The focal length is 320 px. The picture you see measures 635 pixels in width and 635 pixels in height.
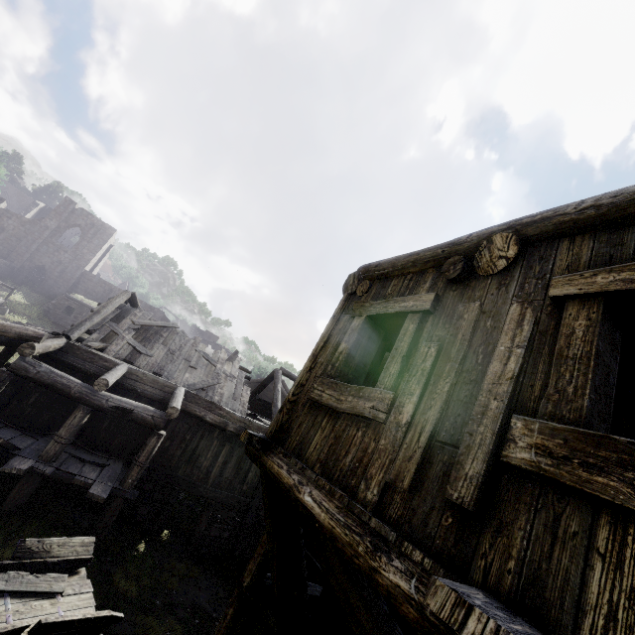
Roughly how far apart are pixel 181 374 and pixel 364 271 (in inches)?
475

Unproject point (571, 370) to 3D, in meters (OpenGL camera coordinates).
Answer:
(1.56, -0.33, -1.95)

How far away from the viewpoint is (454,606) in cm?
135

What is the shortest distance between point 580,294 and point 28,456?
495 inches

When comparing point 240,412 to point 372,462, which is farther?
point 240,412

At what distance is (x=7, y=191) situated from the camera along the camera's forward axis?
173ft

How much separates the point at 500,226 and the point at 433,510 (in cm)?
259

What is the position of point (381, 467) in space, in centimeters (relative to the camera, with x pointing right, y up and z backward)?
(51, -120, -253)

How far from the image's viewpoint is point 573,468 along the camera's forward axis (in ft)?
5.31

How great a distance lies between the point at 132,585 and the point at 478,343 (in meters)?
11.3

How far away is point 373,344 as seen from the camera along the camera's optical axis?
4.08 meters

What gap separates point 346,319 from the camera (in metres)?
4.42

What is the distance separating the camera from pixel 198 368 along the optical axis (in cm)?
1522

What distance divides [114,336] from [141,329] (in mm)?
1507

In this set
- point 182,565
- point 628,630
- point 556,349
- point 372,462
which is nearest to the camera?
point 628,630

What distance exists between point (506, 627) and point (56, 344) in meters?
13.5

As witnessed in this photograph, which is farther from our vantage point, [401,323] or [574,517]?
[401,323]

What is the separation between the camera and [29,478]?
28.9 feet

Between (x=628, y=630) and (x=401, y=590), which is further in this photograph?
(x=401, y=590)

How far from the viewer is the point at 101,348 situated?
41.6 feet

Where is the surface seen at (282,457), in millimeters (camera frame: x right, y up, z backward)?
(-396, -1577, -3566)

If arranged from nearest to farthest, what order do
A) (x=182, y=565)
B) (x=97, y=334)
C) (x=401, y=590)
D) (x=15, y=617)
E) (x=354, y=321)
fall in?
(x=401, y=590)
(x=354, y=321)
(x=15, y=617)
(x=182, y=565)
(x=97, y=334)

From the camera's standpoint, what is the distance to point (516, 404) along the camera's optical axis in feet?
6.88
